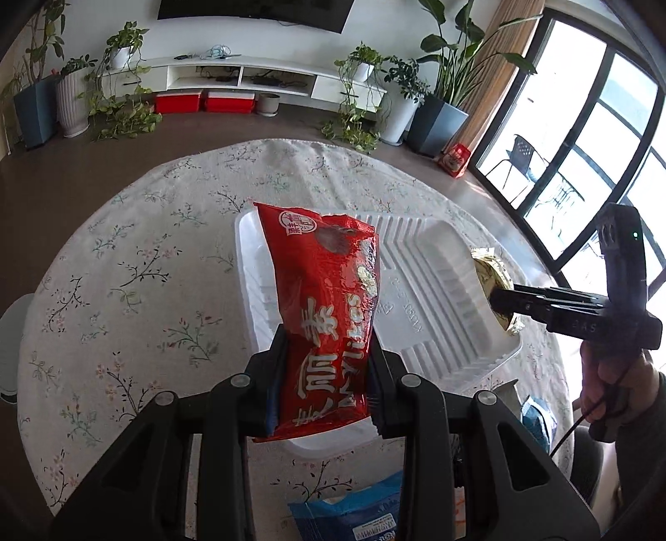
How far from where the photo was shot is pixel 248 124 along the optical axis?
4.783 feet

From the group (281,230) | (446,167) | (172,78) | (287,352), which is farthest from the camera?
(446,167)

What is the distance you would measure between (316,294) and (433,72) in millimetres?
2398

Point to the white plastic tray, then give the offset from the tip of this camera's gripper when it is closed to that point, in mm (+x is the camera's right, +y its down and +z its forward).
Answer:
(421, 300), offset (100, -1, 122)

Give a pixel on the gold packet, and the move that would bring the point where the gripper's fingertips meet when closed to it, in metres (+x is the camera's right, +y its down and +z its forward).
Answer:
(493, 274), offset (0.164, -0.028, 0.082)

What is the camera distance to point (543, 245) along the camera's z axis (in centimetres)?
166.8

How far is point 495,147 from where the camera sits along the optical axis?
208.0 centimetres

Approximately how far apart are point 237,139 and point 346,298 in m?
1.51

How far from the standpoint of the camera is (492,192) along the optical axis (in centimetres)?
209.0

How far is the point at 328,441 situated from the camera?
124 millimetres

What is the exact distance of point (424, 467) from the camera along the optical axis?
0.04m

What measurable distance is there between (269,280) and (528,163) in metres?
2.77

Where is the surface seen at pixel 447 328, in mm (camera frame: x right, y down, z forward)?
(127, 62, 239)

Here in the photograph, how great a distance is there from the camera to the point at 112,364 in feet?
0.43

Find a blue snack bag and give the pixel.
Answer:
(354,512)

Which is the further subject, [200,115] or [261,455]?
[200,115]

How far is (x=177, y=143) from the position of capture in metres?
1.14

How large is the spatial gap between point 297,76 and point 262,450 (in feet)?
6.76

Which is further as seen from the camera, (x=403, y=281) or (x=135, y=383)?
(x=403, y=281)

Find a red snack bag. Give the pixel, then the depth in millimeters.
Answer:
[325,308], 97 millimeters

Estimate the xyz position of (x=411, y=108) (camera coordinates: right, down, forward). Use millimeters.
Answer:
(666, -1228, 1629)
